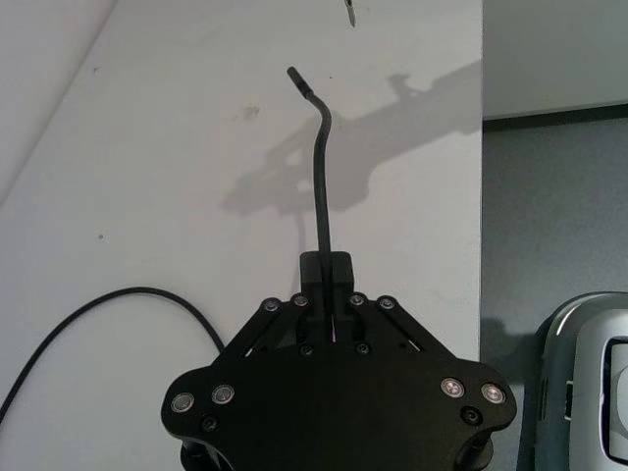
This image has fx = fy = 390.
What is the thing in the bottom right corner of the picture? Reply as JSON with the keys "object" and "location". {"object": "rounded grey and silver object, partly cut off by the frame", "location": "bottom right corner"}
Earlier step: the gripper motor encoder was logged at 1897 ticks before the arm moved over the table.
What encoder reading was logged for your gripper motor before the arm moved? 1897 ticks
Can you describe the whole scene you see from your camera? A black gripper reaches up from the bottom of the view over a pale, mostly bare surface, with a thin black cable-like piece extending from its middle and a shadow cast across the surface. Another black cable curves in from the left, and a small dark pointed item is partly visible at the top edge. To the right is a grey floor with a rounded grey and silver object in the lower corner.
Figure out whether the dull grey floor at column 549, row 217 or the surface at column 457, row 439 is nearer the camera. surface at column 457, row 439
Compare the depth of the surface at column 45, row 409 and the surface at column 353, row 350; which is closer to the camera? surface at column 353, row 350
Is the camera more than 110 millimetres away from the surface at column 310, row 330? Yes.
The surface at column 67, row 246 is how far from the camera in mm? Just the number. 330
